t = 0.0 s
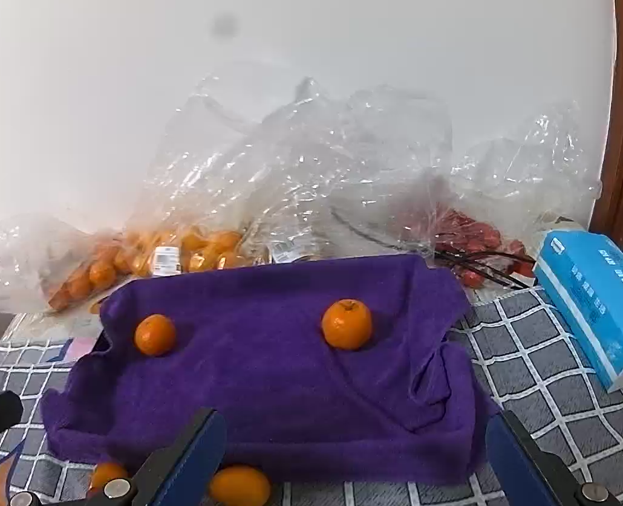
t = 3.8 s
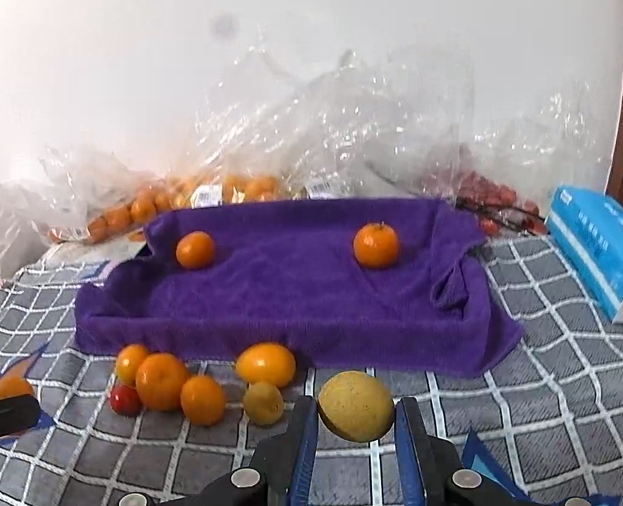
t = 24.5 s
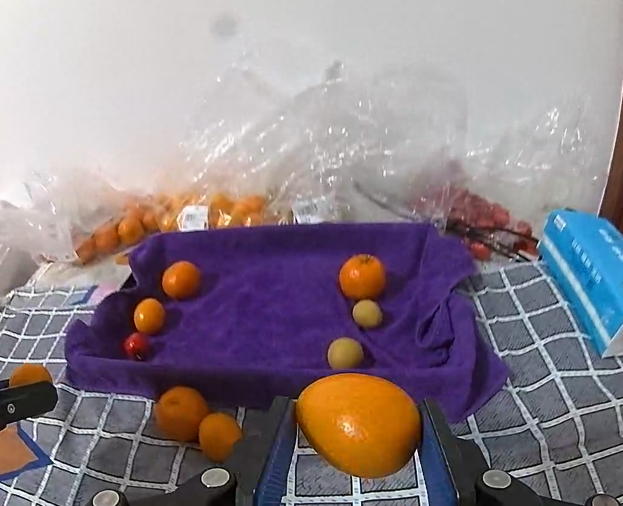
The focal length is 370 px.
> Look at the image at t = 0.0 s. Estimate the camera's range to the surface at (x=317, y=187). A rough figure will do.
Approximately 372 millimetres.
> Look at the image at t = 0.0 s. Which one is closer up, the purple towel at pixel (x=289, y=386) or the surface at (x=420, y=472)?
The surface at (x=420, y=472) is closer.
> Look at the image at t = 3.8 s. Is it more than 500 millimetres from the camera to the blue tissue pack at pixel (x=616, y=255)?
no
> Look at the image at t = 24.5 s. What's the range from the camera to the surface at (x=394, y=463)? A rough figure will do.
Roughly 90 millimetres.
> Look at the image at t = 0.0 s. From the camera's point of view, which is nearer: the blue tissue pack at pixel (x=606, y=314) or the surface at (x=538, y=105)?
Closer: the blue tissue pack at pixel (x=606, y=314)
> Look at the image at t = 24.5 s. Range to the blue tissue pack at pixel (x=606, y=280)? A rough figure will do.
The depth is 244 millimetres.
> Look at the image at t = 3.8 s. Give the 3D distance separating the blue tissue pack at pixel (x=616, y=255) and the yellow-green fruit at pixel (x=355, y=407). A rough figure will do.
Around 285 millimetres.
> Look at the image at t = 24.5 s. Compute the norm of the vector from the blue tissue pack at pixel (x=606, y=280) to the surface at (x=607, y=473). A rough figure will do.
Straight line: 162 millimetres.
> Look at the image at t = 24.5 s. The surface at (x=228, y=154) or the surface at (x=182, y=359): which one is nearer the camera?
Looks like the surface at (x=182, y=359).
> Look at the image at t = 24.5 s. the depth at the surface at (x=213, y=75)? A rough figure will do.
About 480 millimetres.
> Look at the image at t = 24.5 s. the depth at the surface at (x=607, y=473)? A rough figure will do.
The surface at (x=607, y=473) sits about 157 millimetres away.
